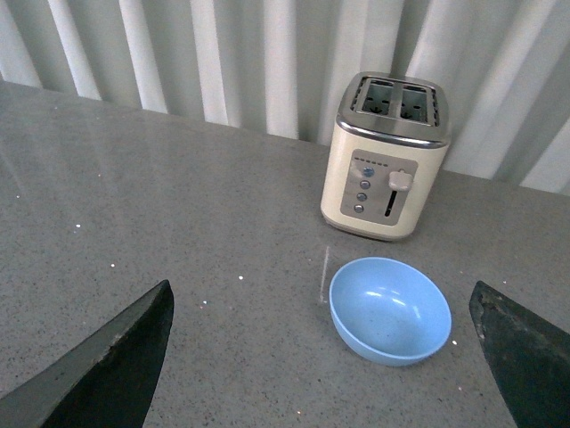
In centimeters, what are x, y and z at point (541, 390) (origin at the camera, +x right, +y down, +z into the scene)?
(5.5, 3.7, 7.6)

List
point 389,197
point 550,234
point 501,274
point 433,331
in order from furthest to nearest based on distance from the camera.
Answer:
point 550,234 → point 501,274 → point 389,197 → point 433,331

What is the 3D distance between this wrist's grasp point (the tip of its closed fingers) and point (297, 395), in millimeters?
304

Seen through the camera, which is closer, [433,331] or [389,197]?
[433,331]

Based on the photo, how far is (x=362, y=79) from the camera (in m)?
0.589

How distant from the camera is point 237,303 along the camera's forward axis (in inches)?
17.50

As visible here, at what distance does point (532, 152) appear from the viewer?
0.682 m

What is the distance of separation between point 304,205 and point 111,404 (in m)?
0.549

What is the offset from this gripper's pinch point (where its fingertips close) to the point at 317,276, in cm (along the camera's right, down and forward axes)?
(3.6, 5.8, 38.7)

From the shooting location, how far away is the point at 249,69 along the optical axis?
2.477 ft

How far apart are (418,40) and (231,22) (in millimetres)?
354

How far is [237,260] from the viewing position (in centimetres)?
50.2

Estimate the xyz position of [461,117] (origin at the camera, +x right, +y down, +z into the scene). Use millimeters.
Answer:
(342, -196, 680)

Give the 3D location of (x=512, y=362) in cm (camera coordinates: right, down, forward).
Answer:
(5.4, 3.4, 8.3)

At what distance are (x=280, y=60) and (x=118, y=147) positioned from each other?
0.374m

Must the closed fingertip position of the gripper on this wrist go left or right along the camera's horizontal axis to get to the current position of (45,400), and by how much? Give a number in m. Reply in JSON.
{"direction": "left", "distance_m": 0.049}

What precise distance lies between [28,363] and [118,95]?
70.5 cm

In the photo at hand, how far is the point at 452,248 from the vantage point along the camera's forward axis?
0.551 metres

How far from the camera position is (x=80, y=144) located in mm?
726

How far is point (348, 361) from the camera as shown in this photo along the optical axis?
39.6 centimetres

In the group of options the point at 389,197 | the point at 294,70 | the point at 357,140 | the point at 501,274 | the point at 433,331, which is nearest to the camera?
the point at 433,331

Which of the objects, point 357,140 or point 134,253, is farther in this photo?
point 134,253

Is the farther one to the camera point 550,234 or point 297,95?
point 297,95

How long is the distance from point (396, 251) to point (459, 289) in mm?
99

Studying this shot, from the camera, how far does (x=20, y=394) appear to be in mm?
61

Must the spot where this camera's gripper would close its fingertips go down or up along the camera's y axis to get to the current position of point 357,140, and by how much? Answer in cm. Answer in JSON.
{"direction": "up", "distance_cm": 12.1}

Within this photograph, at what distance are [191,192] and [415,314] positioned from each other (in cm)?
41.1
